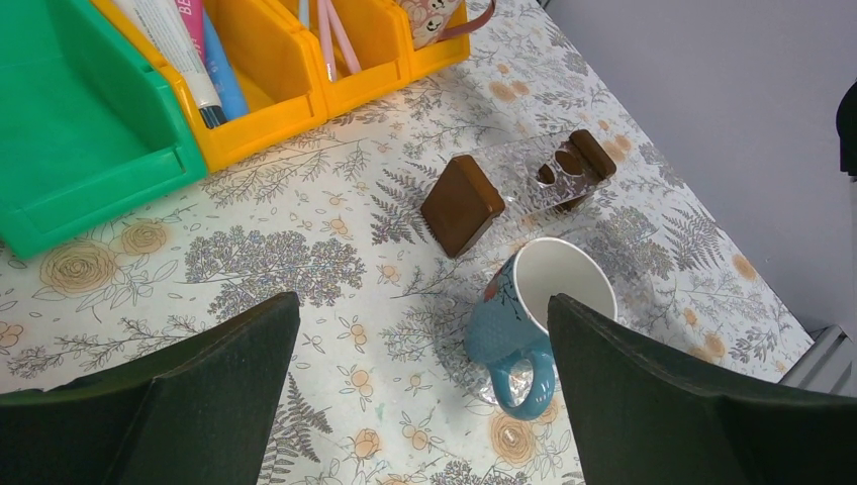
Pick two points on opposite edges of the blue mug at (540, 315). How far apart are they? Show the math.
Real size ≈ 11.4 cm
Edge pixels: (491, 381), (587, 254)
Apparent size = √((587 - 491)² + (381 - 254)²) = 159 px
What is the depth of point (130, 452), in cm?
6.7
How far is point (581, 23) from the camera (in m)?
0.801
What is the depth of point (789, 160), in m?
0.611
